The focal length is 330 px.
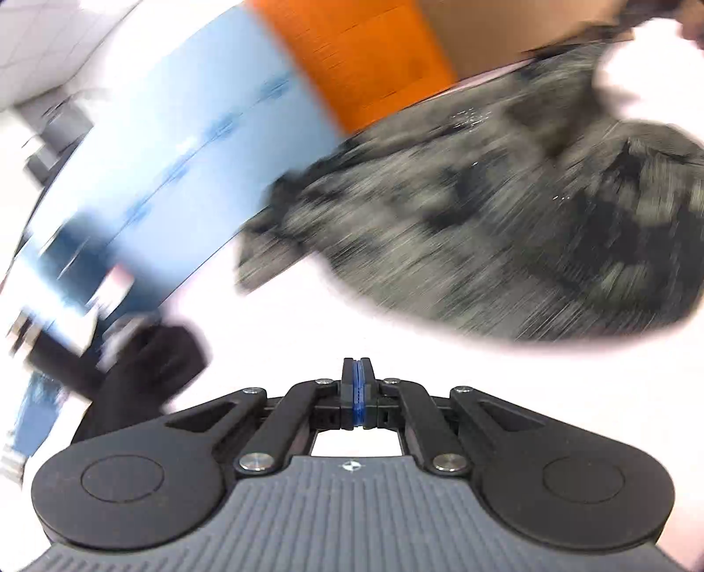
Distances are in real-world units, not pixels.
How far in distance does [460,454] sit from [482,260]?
145 millimetres

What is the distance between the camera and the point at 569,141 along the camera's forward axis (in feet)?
0.681

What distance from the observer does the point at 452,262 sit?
0.199 metres

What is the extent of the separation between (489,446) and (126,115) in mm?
522

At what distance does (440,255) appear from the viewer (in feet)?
0.683

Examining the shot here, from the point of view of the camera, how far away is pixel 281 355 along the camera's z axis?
226mm

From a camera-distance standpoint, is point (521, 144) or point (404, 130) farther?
point (404, 130)

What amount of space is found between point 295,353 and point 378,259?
8.8 cm

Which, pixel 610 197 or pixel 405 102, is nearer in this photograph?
pixel 610 197

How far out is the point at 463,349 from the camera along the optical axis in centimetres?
16.1

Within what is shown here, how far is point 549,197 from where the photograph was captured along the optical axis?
0.616 ft

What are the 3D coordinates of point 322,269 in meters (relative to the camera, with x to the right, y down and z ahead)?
(-0.025, -0.017, 0.263)

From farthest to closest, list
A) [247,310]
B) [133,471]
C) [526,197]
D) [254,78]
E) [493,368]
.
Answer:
[254,78], [247,310], [526,197], [493,368], [133,471]

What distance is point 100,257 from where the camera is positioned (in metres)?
0.382

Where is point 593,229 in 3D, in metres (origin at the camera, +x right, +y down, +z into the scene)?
(0.142, -0.037, 0.156)

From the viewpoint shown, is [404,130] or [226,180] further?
[226,180]

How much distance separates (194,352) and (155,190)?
0.286 meters

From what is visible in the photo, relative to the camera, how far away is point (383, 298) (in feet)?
0.689

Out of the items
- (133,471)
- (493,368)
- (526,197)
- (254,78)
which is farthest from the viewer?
(254,78)

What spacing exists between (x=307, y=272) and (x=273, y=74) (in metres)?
0.319

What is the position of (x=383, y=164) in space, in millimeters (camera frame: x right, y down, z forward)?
(29, -129, 321)

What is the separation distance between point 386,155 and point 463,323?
0.753 ft

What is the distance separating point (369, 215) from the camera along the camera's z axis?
277 mm
